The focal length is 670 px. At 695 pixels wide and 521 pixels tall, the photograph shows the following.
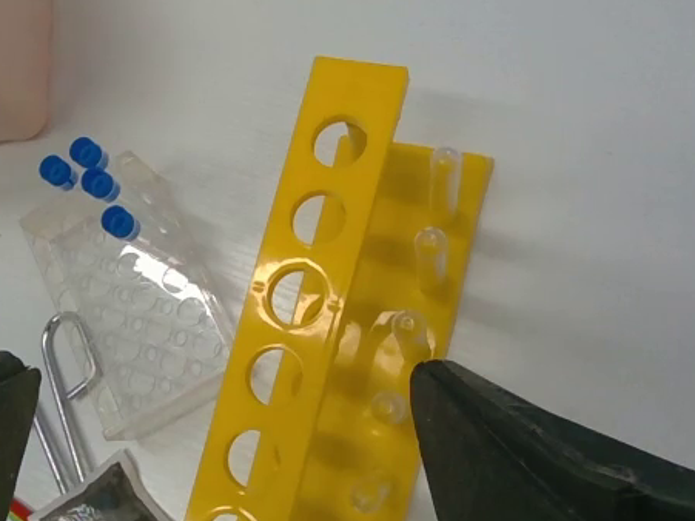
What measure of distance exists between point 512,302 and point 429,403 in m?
0.202

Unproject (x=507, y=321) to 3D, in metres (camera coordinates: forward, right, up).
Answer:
(0.332, 0.074, -0.029)

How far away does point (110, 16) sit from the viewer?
0.404m

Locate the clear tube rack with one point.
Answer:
(130, 304)

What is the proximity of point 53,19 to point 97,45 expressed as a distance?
42 mm

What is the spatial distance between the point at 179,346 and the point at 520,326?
0.171m

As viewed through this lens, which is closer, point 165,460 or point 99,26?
point 165,460

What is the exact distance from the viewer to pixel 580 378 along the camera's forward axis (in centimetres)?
32.3

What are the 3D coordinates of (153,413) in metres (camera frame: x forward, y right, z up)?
(0.340, -0.103, -0.082)

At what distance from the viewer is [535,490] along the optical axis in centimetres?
9.4

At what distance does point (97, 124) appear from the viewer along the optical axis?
387 mm

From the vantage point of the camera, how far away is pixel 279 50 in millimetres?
383

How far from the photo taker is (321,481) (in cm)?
31.0

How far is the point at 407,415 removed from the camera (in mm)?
315

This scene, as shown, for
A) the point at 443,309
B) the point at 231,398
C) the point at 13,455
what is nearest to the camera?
the point at 13,455

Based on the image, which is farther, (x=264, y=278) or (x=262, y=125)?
(x=262, y=125)

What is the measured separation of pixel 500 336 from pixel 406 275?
5.3 cm

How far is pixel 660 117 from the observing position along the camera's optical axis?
348 mm
